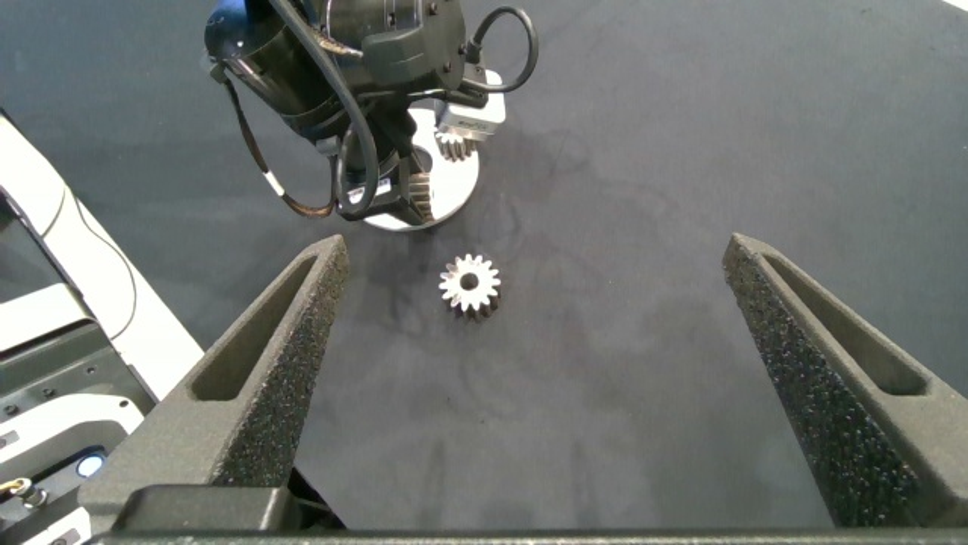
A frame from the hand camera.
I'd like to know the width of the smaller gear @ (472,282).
Something like 49 mm.
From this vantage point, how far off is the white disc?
It's about 469 mm away.
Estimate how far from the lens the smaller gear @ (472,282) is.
Estimated at 428 mm.
